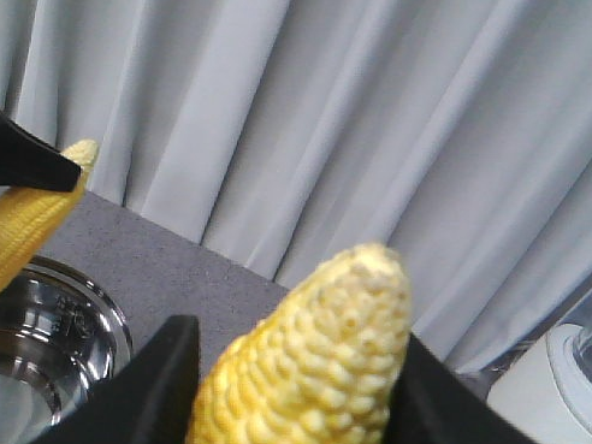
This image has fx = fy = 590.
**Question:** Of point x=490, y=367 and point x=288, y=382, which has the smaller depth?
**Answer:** Point x=288, y=382.

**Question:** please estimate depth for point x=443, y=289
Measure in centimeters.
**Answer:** 83.6 cm.

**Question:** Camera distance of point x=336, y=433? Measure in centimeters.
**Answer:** 9.3 cm.

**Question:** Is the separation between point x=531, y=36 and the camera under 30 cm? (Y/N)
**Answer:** N.

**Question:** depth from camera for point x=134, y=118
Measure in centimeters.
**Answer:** 81.3 cm.

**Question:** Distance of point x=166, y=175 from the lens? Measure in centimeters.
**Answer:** 84.9 cm.

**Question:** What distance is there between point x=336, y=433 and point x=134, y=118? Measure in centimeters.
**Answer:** 77.6 cm.

